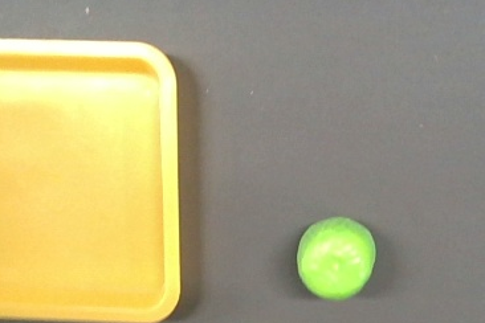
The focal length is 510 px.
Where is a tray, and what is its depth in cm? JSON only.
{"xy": [35, 146], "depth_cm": 49.5}
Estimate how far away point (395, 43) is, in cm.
47.5
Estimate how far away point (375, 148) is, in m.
0.492
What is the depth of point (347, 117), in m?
0.487
